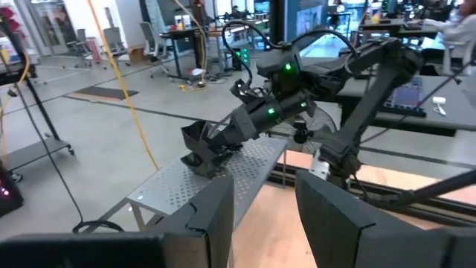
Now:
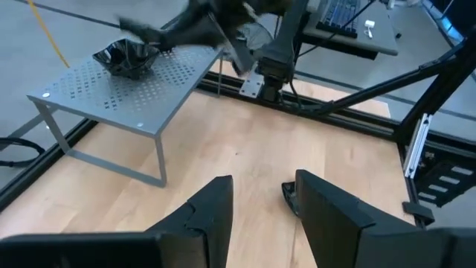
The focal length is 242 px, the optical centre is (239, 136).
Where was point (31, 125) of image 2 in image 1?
[116, 209]
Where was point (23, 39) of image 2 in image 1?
[122, 136]
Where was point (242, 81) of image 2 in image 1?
[306, 170]
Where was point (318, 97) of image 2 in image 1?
[394, 184]
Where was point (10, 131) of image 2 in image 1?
[100, 214]
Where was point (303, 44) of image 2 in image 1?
[369, 127]
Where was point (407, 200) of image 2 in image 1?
out of view
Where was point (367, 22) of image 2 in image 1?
[435, 99]
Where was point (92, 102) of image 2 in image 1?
[174, 203]
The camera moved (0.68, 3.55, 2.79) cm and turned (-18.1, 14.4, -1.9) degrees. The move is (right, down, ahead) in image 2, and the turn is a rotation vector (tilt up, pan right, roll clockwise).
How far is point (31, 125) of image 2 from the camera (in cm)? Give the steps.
In image 1: (116, 209)
Lens distortion: small
Without the rotation = (116, 209) rotated by (18.1, -14.4, 1.9) degrees = (33, 130)
Shift in y = 130 − 125 = 5 px, too small to triangulate
Depth ≈ 155.4 cm
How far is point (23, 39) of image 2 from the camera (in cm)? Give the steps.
In image 1: (122, 136)
Lens distortion: small
Without the rotation = (122, 136) rotated by (18.1, -14.4, 1.9) degrees = (25, 43)
Shift in y = 43 − 39 = 4 px, too small to triangulate
Depth ≈ 216.3 cm
